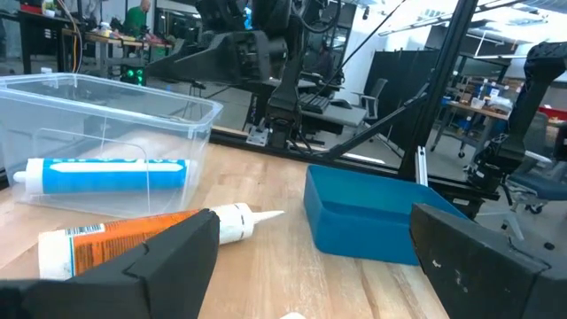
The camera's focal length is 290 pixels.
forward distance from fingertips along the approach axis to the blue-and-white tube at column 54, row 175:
21.7 cm.
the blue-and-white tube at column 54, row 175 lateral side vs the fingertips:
Left.
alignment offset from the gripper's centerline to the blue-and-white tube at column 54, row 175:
Left by 28.9 cm and down by 7.7 cm.
